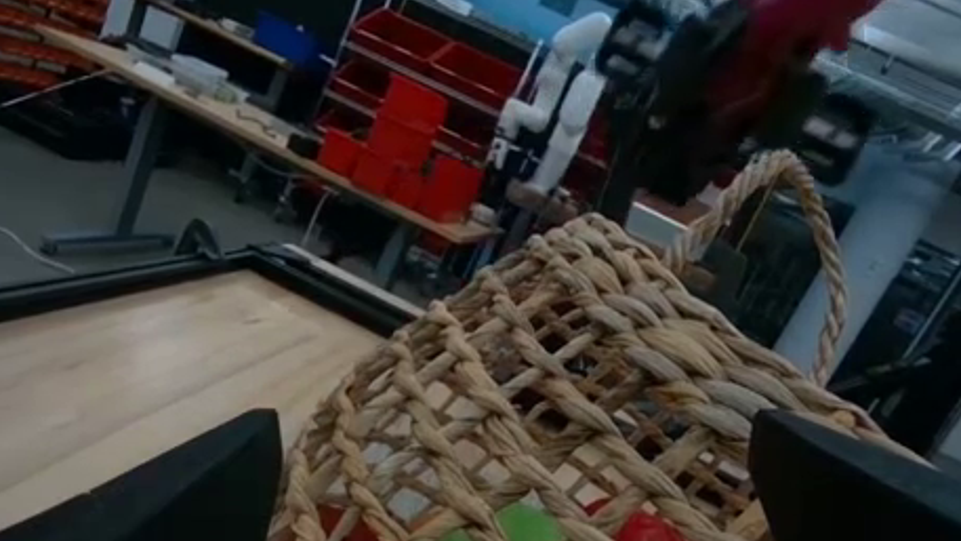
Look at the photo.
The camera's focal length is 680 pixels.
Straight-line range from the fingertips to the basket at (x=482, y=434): 2.5 inches.
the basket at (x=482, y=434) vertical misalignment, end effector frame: 1.1 inches down.
